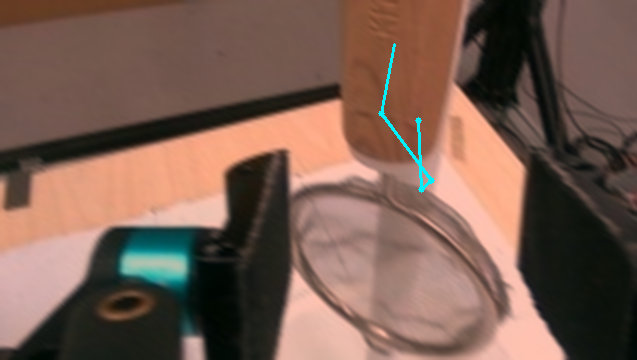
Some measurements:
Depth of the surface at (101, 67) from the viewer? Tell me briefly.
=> That's 165.7 centimetres.
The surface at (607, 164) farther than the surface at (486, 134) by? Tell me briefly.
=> Roughly 79.7 centimetres.
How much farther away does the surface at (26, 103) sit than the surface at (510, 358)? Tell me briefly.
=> Close to 115.9 centimetres.
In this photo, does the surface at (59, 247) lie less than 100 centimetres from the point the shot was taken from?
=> yes
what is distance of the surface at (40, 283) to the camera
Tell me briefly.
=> The camera is 45.9 centimetres from the surface at (40, 283).
